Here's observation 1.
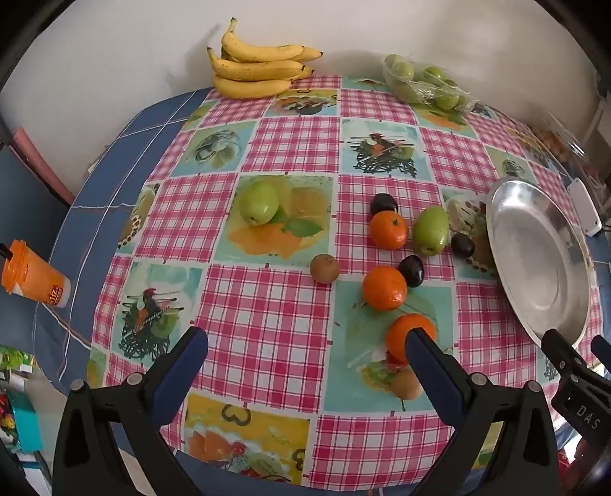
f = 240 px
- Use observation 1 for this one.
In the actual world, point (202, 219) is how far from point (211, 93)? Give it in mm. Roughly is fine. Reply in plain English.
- The actual distance between point (202, 219) and point (211, 93) is close to 376 mm.
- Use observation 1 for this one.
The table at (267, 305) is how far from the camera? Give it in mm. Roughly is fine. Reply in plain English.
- Seen from the camera, the table at (267, 305) lies at a depth of 201 mm.
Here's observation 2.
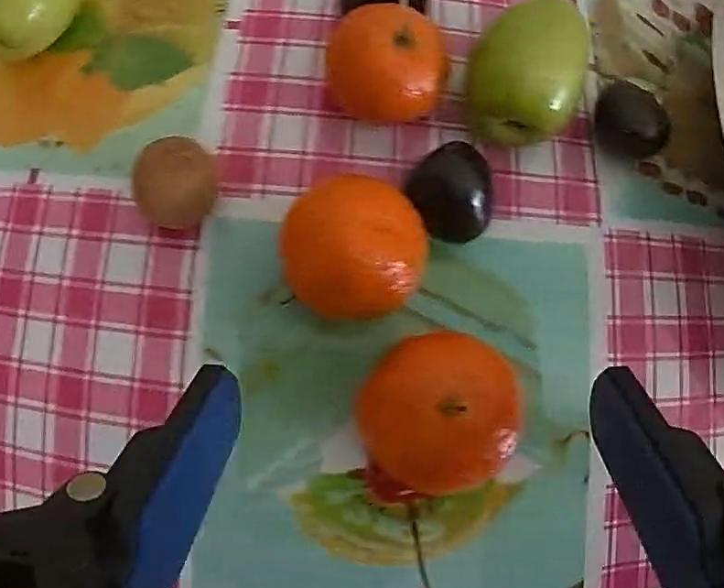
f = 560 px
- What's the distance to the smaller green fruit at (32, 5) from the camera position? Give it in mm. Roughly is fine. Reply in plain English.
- The distance from the camera to the smaller green fruit at (32, 5) comes out to 138 mm.
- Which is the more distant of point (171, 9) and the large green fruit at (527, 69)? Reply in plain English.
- Of point (171, 9) and the large green fruit at (527, 69), the one farther from the camera is point (171, 9).
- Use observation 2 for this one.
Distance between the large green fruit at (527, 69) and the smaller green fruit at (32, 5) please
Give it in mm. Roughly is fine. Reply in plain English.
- The smaller green fruit at (32, 5) lies at a distance from the large green fruit at (527, 69) of about 153 mm.
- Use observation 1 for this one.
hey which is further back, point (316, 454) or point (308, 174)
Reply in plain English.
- From the camera's viewpoint, the farther of point (316, 454) and point (308, 174) is point (308, 174).
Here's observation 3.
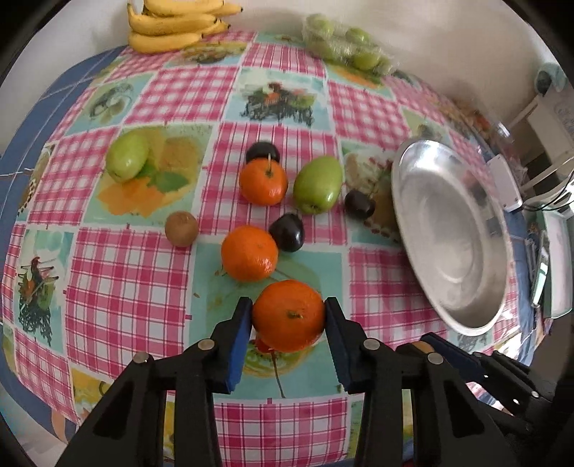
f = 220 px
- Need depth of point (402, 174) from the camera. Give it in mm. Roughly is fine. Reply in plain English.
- Point (402, 174) has a depth from the camera of 196 mm.
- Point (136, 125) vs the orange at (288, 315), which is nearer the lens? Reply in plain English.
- The nearer to the camera, of point (136, 125) and the orange at (288, 315), is the orange at (288, 315).
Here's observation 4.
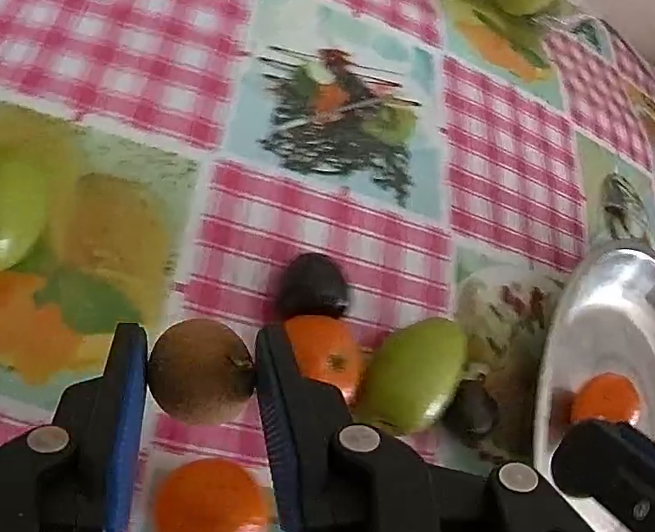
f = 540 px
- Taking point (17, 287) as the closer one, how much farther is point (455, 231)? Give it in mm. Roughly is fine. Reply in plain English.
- Compared with point (17, 287), point (455, 231) is farther from the lens by 101 mm.
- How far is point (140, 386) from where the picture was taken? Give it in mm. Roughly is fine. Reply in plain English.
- Point (140, 386) sits 102 mm from the camera.
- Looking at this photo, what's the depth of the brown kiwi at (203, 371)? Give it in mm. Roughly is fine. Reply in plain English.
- The distance from the camera to the brown kiwi at (203, 371) is 116 mm.
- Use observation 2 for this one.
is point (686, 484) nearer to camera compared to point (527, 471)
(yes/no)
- yes
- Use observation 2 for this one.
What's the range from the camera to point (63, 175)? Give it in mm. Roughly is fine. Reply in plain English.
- The picture puts point (63, 175) at a depth of 156 mm.
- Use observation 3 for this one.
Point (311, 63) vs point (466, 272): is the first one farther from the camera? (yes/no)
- yes
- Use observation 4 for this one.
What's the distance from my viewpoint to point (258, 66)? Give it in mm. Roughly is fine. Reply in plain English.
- In camera coordinates, point (258, 66) has a depth of 245 mm.
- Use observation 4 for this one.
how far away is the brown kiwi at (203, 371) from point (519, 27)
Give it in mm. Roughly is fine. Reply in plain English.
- distance from point (519, 27) to the brown kiwi at (203, 371) is roughly 384 mm
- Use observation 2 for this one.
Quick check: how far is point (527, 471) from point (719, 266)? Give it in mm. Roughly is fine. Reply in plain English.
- The distance of point (527, 471) from point (719, 266) is about 97 mm.
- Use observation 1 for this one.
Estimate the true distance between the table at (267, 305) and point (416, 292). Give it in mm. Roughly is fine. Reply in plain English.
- The segment joining the table at (267, 305) and point (416, 292) has a length of 134 mm.
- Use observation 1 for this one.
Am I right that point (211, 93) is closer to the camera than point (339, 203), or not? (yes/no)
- no
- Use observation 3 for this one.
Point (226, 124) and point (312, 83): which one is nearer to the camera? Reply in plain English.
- Between point (226, 124) and point (312, 83), the one closer to the camera is point (226, 124).
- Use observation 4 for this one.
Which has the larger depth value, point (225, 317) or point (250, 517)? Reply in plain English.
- Of point (225, 317) and point (250, 517), the more remote from the camera is point (225, 317).
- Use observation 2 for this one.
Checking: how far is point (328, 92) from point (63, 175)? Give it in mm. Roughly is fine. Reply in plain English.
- Measured in 3D, the distance from point (328, 92) to point (63, 175) is 89 mm.
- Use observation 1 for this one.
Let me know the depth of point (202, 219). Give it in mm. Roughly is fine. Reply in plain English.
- The estimated depth of point (202, 219) from the camera is 248 mm.
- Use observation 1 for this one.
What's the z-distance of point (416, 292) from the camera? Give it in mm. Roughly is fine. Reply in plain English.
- The distance from the camera to point (416, 292) is 193 mm.
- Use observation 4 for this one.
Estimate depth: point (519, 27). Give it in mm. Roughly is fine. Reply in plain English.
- From the lens, point (519, 27) is about 379 mm away.
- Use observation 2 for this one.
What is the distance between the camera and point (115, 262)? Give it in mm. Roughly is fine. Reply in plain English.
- The scene depth at point (115, 262) is 153 mm.
